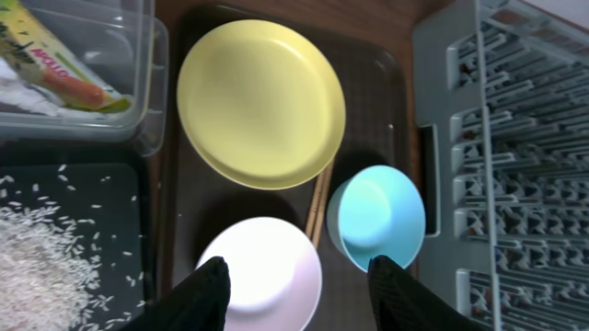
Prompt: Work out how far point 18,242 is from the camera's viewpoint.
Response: 23.3 centimetres.

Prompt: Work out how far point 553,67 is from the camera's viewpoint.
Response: 51.2 centimetres.

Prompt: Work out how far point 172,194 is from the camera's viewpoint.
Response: 28.7 centimetres.

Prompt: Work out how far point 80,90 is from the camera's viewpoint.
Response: 24.0 centimetres.

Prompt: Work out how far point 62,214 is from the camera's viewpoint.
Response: 25.0 centimetres.

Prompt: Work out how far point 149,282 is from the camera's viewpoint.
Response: 27.0 centimetres.

